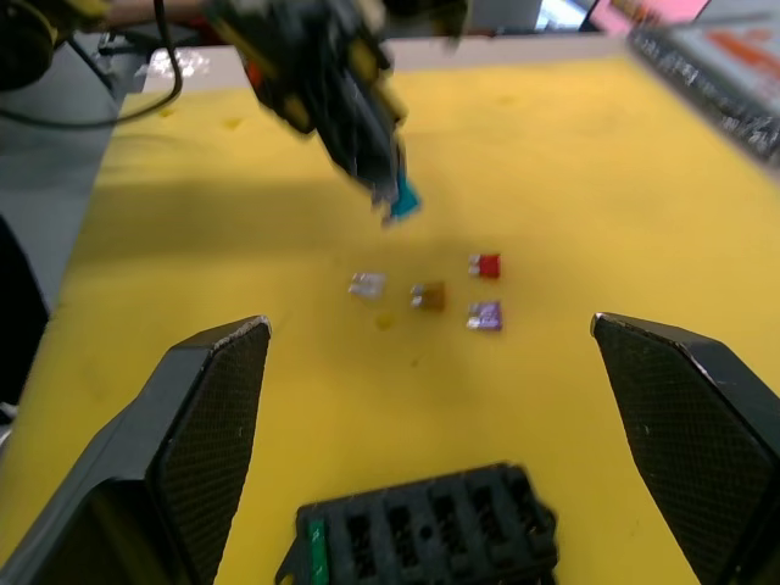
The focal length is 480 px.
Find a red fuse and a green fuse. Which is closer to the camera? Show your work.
Red fuse: pixel (483, 265), depth ≈ 29.3 cm
Green fuse: pixel (318, 542), depth ≈ 16.4 cm
Depths: 16.4 < 29.3
Answer: green fuse
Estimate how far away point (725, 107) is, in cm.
45.5
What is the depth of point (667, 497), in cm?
7.9
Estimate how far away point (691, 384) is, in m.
0.072
